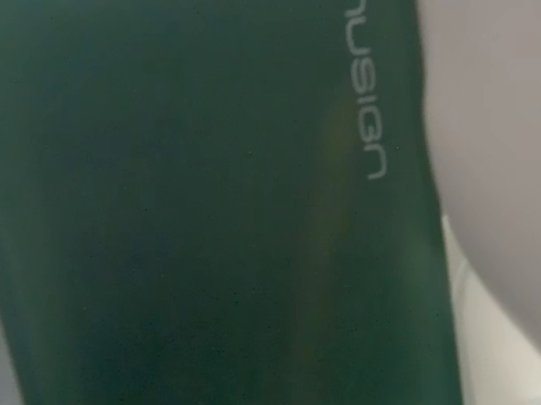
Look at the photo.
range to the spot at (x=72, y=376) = 8.5 centimetres
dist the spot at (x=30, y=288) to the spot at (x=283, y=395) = 4.2 centimetres
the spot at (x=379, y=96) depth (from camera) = 7.6 centimetres
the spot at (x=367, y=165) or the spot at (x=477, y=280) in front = the spot at (x=367, y=165)
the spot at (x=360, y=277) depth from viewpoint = 8.0 centimetres
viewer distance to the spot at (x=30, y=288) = 8.3 centimetres
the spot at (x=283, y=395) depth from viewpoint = 8.4 centimetres
